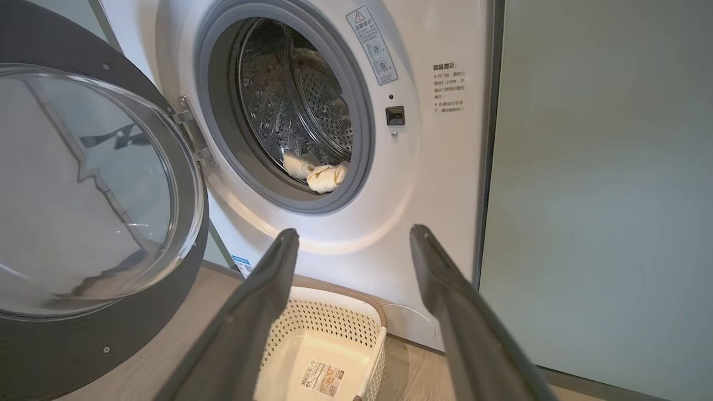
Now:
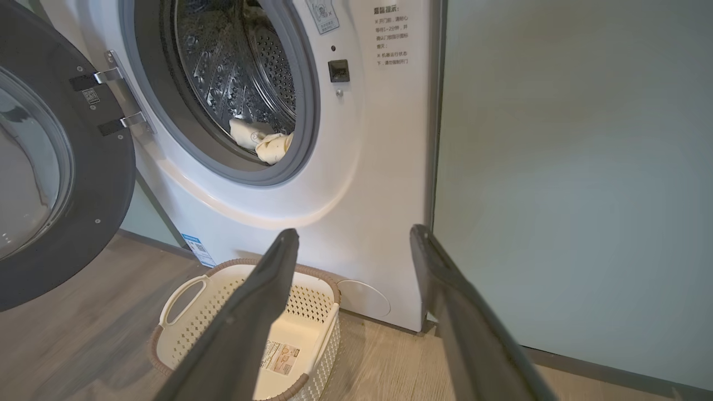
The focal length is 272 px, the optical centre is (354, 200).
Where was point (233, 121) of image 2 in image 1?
[286, 154]
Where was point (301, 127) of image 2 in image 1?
[355, 163]
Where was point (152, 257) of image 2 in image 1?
[200, 275]
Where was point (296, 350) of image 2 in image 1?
[341, 371]
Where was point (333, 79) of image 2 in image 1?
[389, 122]
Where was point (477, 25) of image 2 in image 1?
[530, 79]
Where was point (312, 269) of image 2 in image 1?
[358, 292]
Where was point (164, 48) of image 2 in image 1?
[229, 92]
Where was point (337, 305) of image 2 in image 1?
[385, 329]
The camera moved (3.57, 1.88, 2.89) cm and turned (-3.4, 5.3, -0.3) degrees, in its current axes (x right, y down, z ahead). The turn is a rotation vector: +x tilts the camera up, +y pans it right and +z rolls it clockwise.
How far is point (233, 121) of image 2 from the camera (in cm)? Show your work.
In image 1: (286, 154)
Lens distortion: small
With the camera's turn undone = (286, 154) rotated by (3.4, -5.3, 0.3) degrees = (258, 135)
Parallax in x = 258 - 233 = 25 px
Pixels from centre = 258 - 354 = -96 px
Depth = (focal length · move right - pixels from centre · move ahead) / parallax = (272 · 3.57 - (-96) · 2.89) / 25 = (971.04 - (-277.44)) / 25 = 1248.48 / 25 = 49.9 cm
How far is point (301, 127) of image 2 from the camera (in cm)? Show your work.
In image 1: (355, 163)
Lens distortion: small
With the camera's turn undone = (355, 163) rotated by (3.4, -5.3, 0.3) degrees = (330, 146)
Parallax in x = 330 - 301 = 29 px
Pixels from centre = 330 - 354 = -24 px
Depth = (focal length · move right - pixels from centre · move ahead) / parallax = (272 · 3.57 - (-24) · 2.89) / 29 = (971.04 - (-69.36)) / 29 = 1040.4 / 29 = 35.9 cm
